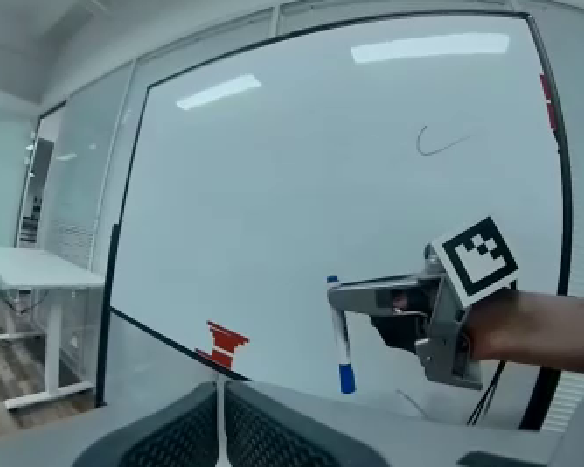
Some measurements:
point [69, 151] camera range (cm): 169.4
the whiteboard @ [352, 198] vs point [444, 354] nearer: point [444, 354]
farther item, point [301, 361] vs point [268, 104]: point [268, 104]
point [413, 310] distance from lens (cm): 25.9
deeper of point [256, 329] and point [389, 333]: point [256, 329]
